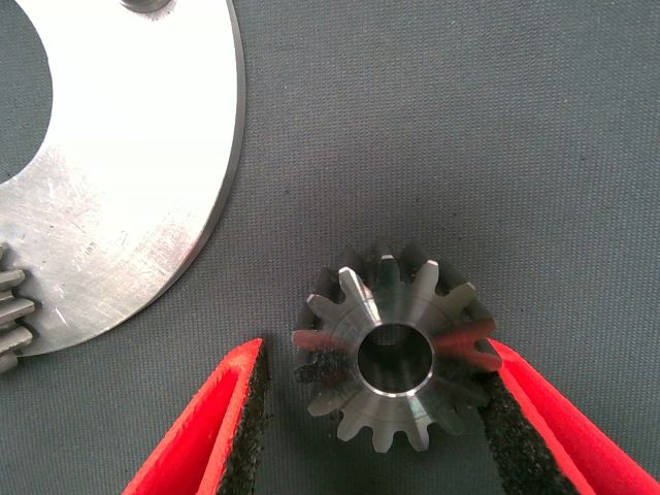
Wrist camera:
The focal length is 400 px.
Point column 171, row 284 sits 10.2 cm from the camera.
From the viewpoint of this photo, point column 588, row 435 is 6.5 cm away.
The distance from the camera to point column 410, row 310 comes out to 7.7 cm.
The camera is separated from point column 447, row 464 by 10.8 cm.
The Euclidean distance from point column 578, row 351 to point column 171, row 284 measures 10.6 cm.
Looking through the camera, point column 224, row 279 is about 10.4 cm away.
